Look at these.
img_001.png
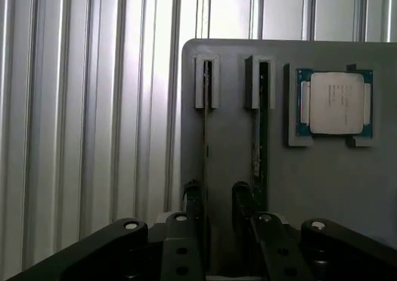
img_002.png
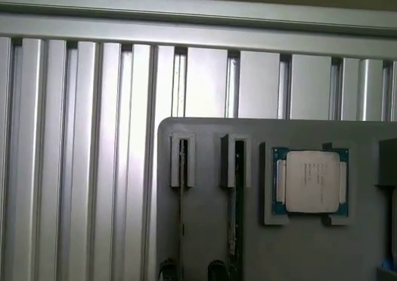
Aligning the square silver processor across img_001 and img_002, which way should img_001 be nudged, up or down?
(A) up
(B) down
(B) down
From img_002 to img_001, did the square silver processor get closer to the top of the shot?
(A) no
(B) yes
(B) yes
